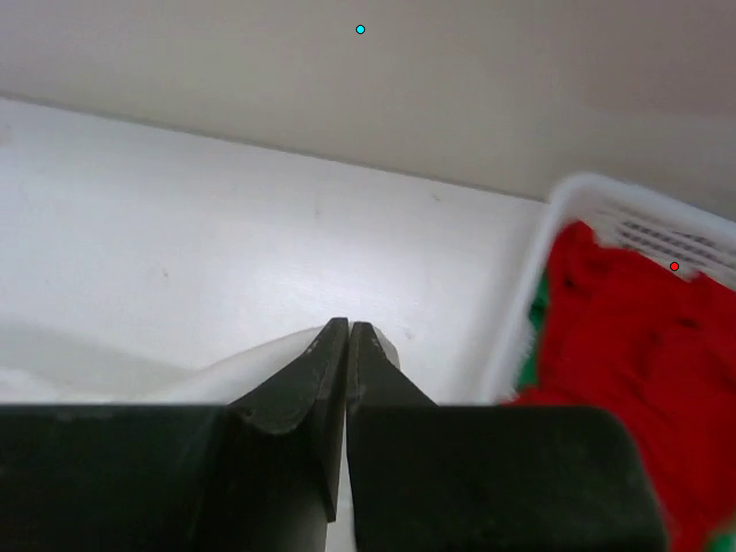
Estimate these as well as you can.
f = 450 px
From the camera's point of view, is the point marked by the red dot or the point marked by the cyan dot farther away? The point marked by the red dot.
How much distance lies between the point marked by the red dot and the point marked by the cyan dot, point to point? About 366 mm.
